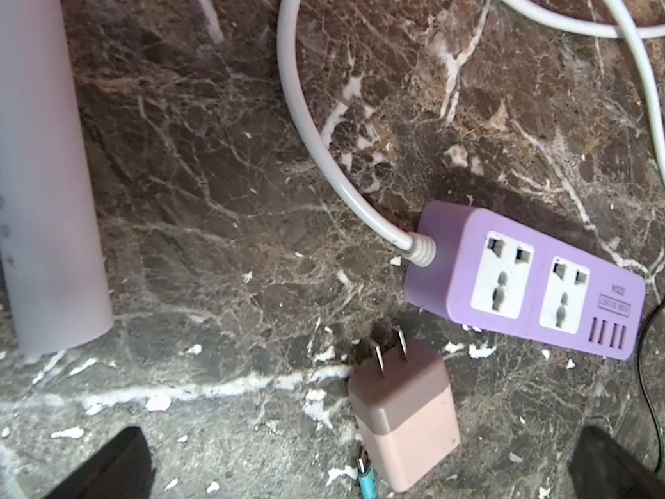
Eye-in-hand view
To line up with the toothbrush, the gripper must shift left.
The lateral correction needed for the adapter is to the right.
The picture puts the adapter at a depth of 18.2 centimeters.
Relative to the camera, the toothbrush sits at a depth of 11.4 centimeters.
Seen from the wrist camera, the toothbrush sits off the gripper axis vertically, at 6.0 centimeters up.
